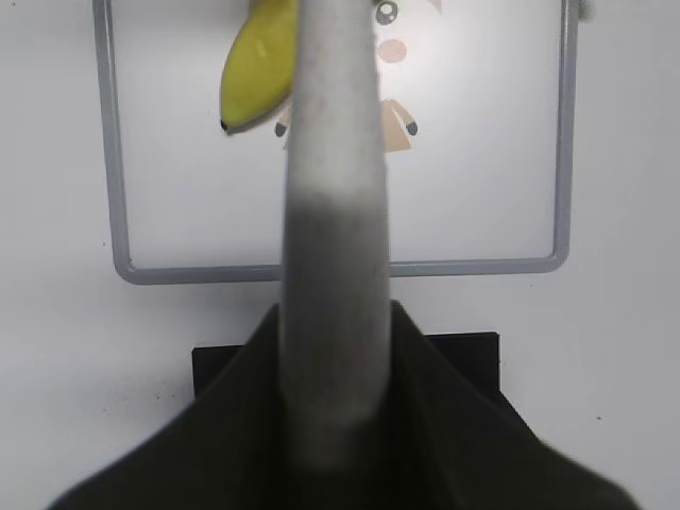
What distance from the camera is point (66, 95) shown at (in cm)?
24.7

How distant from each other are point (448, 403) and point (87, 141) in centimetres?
23.1

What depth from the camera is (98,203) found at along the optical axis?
0.26 m

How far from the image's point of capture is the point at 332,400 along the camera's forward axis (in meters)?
0.08

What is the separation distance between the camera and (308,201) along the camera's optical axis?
0.08 meters

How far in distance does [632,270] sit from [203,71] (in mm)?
234

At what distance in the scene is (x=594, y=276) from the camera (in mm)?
269

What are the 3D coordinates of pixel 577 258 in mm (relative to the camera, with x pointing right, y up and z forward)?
(120, -12, 267)

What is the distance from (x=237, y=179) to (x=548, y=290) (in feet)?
0.55

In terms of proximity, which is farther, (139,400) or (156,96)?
(139,400)

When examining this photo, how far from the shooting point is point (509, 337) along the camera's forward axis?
0.27 metres

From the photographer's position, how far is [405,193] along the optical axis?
254 millimetres

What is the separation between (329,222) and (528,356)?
0.754ft

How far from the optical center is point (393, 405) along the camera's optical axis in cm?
9.0

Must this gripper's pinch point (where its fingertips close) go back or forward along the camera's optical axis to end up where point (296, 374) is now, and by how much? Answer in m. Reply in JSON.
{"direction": "back", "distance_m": 0.037}

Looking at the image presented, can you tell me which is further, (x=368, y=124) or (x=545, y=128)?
(x=545, y=128)

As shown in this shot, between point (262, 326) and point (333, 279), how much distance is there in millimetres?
32

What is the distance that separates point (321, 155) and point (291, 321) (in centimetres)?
2.7

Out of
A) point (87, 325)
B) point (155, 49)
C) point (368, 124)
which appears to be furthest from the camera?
point (87, 325)

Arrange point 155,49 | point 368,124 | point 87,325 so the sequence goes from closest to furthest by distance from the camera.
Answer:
point 368,124 → point 155,49 → point 87,325

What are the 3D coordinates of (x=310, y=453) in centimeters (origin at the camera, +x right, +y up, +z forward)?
(-0.5, -3.4, 8.2)

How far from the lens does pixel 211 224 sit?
0.25 metres

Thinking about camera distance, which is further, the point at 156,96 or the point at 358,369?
the point at 156,96

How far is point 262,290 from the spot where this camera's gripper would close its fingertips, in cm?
15.0

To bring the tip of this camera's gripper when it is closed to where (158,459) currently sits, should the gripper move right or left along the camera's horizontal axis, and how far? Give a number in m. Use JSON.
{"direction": "left", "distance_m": 0.021}

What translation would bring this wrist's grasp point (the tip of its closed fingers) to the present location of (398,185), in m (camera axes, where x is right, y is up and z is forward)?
(0.029, 0.050, 0.132)

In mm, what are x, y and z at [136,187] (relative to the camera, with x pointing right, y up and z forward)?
(-98, 23, 250)
